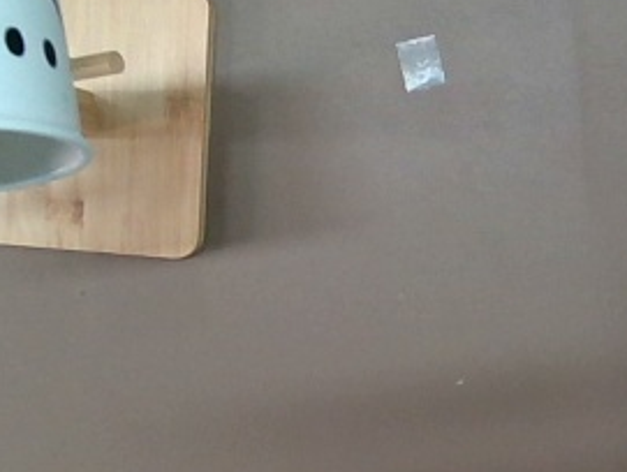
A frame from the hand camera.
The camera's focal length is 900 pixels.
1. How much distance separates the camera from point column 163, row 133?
563 mm
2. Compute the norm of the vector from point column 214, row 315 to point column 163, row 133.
113 mm
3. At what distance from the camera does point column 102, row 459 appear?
588 mm
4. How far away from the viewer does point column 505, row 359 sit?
537 mm
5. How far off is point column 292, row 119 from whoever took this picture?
558 mm
